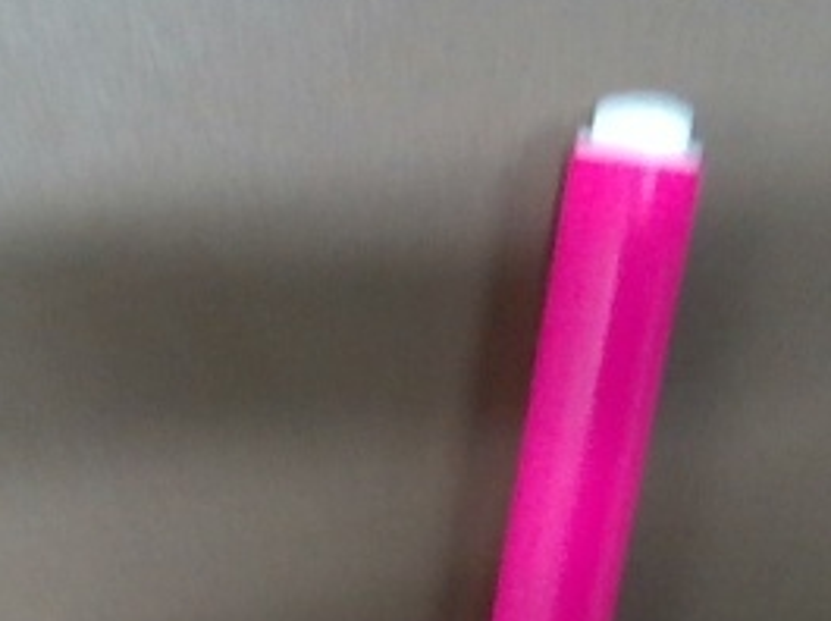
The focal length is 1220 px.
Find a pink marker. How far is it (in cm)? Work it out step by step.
Position in the image: (638, 164)
Edge pixels: (500, 580), (614, 603)
Apparent size = √((614 − 500)² + (603 − 580)²) = 116 px
True size ≈ 1.4 cm
Distance = focal length × true size / apparent size = 1220 × 1.4 / 116 = 14.7 cm
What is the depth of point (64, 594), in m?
0.152
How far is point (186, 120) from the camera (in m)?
0.139
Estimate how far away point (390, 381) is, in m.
0.150
